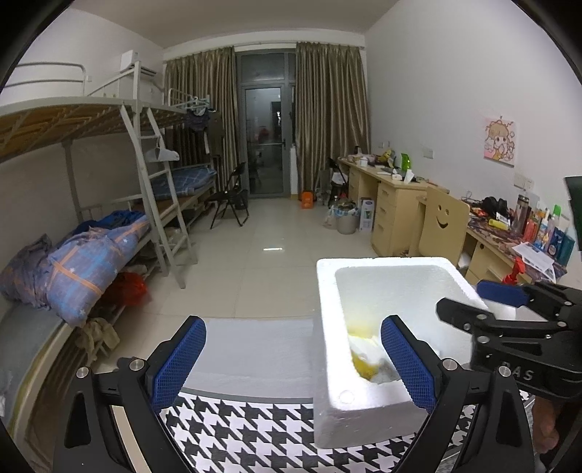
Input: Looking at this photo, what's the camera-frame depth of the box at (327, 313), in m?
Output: 0.18 meters
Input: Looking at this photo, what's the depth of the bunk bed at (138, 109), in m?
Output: 1.07 meters
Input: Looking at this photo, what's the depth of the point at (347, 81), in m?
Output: 2.67 meters
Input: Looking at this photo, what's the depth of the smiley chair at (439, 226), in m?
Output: 0.99 meters
